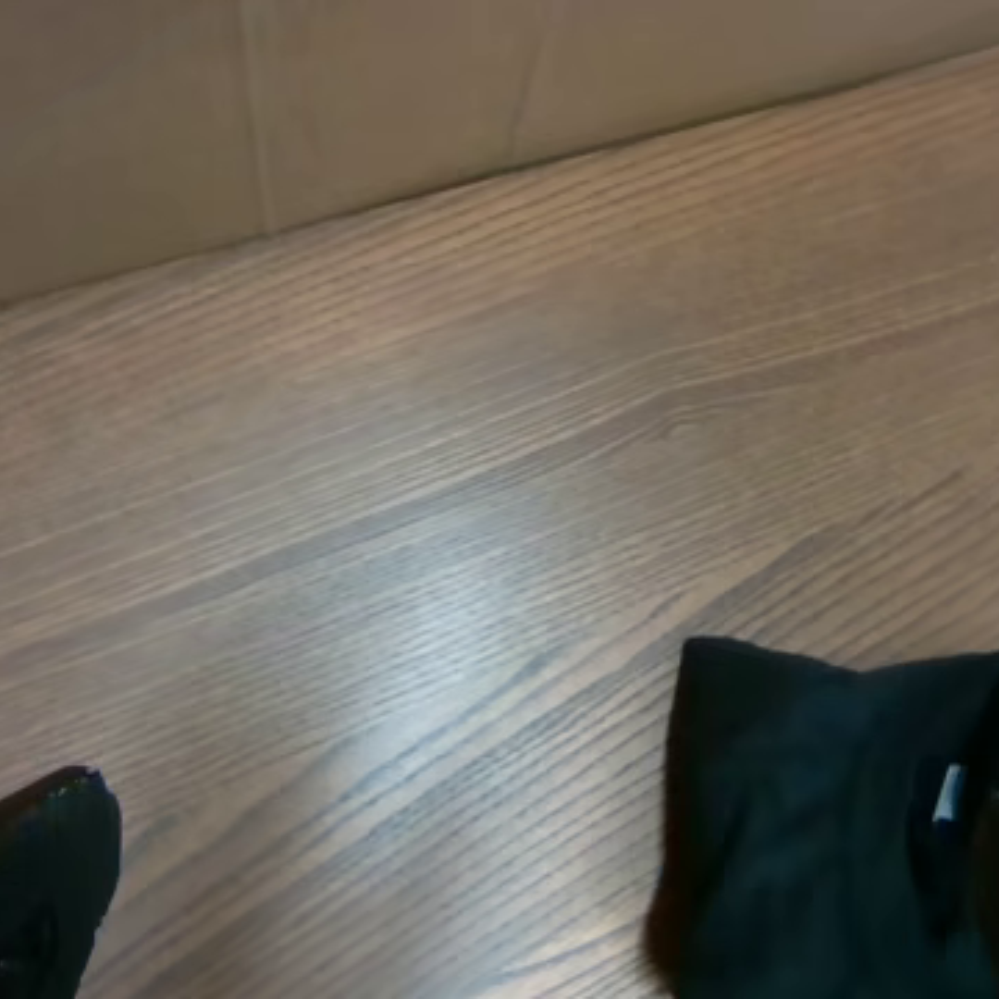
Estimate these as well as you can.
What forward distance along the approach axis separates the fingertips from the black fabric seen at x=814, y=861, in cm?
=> about 20.4 centimeters
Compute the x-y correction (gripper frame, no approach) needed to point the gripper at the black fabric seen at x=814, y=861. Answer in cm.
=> right by 11.2 centimeters, down by 23.2 centimeters
